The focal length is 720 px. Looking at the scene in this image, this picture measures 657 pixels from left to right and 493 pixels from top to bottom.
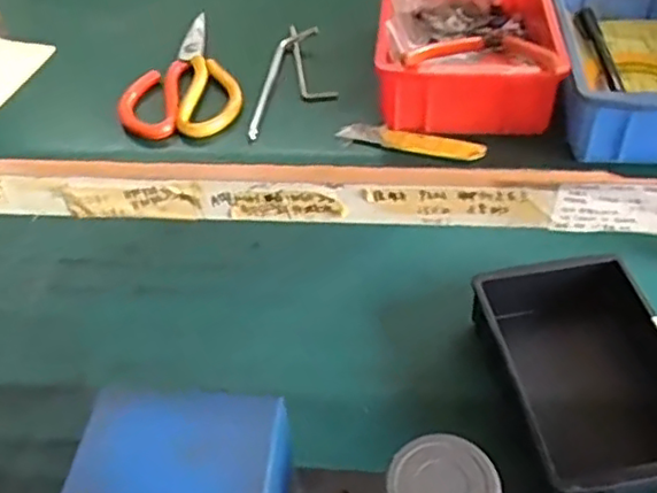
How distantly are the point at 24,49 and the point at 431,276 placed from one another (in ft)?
1.771

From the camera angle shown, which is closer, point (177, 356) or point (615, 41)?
point (615, 41)

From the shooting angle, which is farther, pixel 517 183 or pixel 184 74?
pixel 184 74

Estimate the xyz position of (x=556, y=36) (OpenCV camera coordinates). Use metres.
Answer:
(0.161, -0.148, 0.495)

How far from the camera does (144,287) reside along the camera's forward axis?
0.987m

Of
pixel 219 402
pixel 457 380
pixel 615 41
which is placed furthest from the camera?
pixel 457 380

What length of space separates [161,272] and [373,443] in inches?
14.52

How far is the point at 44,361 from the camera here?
0.958 m

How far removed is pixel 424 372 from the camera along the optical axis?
87.6cm

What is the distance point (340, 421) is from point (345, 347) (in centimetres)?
9.0

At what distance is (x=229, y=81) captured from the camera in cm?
57.3

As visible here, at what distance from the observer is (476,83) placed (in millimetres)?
482

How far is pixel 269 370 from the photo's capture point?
939 mm

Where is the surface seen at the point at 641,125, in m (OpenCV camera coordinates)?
(0.208, -0.080, 0.467)

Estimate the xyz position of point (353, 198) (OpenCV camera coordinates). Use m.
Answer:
(0.018, -0.035, 0.524)

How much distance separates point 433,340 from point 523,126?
16.96 inches

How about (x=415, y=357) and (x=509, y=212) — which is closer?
(x=509, y=212)

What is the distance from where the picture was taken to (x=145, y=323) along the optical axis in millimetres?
955

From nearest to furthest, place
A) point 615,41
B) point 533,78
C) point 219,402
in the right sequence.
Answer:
1. point 533,78
2. point 219,402
3. point 615,41

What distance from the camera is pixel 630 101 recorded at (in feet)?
1.490

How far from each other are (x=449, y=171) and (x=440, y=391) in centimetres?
42.7

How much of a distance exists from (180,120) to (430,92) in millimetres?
186

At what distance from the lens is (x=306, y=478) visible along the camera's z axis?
610mm
